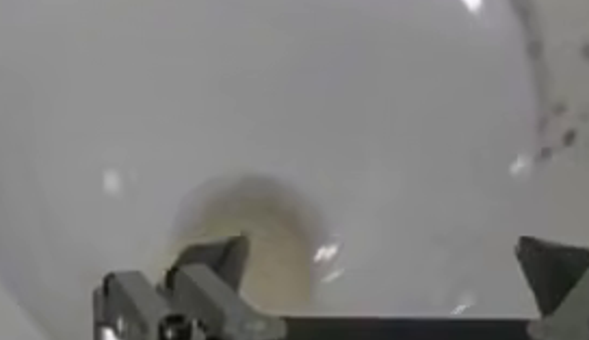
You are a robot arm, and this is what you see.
Input: What's the spatial distance between pixel <126, 3> and pixel <581, 170> in millimetres?
Output: 294
Input: I'd like the distance from the camera to pixel <115, 55>. In millimetres, please.
Output: 399
Input: Depth to pixel <66, 232>, please. In millimetres, please.
Output: 414
Input: I want to know how far pixel <369, 271> is from pixel <115, 55>. In millimetres, please.
Output: 194
Input: In this picture, how far from the camera is pixel <35, 109> in millimetres?
Output: 399
